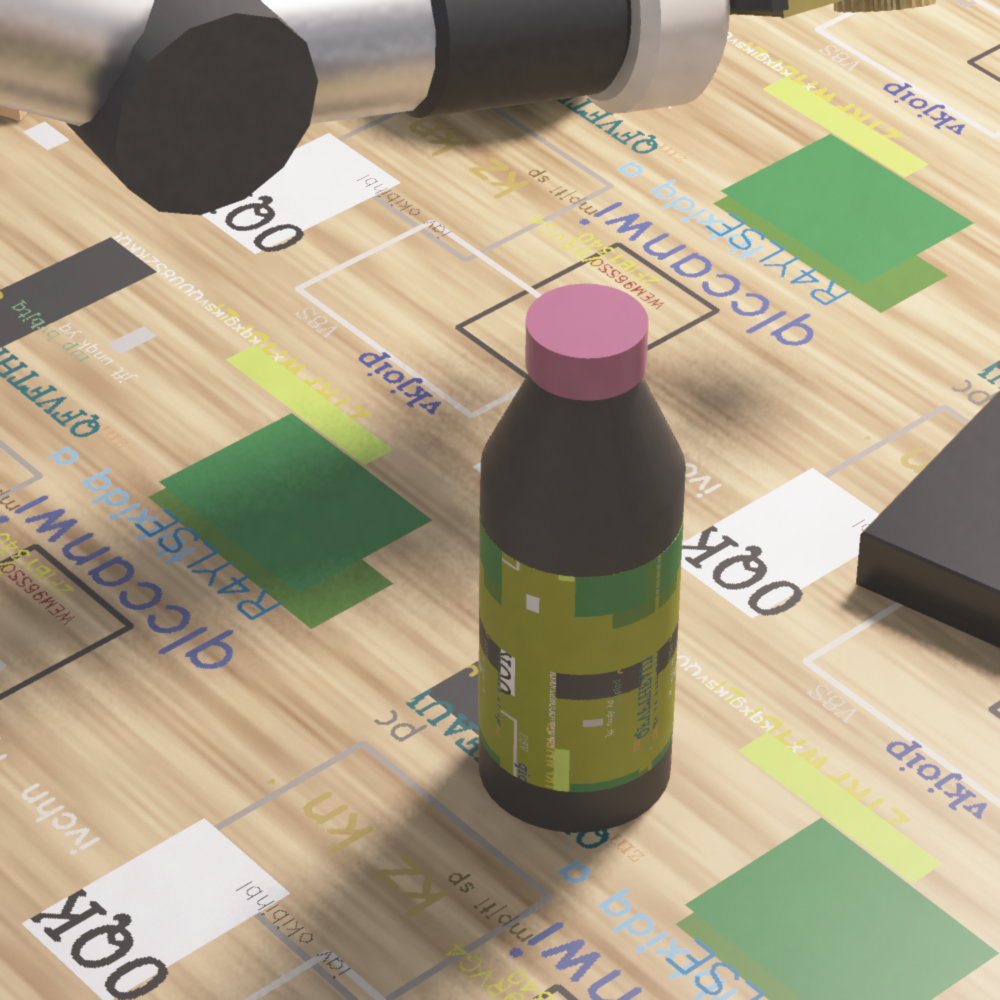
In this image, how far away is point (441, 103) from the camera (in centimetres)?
106.9

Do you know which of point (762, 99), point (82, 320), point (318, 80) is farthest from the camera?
point (762, 99)

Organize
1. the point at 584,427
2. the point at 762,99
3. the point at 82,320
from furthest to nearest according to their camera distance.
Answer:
the point at 762,99 > the point at 82,320 > the point at 584,427

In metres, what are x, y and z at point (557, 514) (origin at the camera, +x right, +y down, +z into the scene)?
(0.014, 0.004, 0.981)

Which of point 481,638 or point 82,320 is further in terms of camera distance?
point 82,320

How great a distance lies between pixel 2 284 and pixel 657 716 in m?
0.301

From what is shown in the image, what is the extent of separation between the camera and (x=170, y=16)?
100.8cm

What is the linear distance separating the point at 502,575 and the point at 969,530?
17.0 centimetres

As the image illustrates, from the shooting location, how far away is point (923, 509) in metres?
1.119

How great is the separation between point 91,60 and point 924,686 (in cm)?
28.8

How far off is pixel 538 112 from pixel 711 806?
1.069ft

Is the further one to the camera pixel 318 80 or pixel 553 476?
pixel 318 80

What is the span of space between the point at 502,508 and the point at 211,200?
0.122 meters

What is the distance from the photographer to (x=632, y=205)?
49.76 inches

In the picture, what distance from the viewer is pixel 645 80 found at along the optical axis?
108.8 cm

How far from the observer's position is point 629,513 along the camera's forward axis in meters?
0.982

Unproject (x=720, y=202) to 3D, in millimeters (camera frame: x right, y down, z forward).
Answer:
(70, -94, 1266)

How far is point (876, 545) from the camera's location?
1.111 metres

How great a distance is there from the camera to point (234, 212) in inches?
49.58

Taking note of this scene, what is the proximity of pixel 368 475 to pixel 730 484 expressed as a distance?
0.105 metres

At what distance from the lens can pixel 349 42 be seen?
3.428 ft

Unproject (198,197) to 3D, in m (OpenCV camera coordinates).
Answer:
(-0.078, -0.079, 1.037)
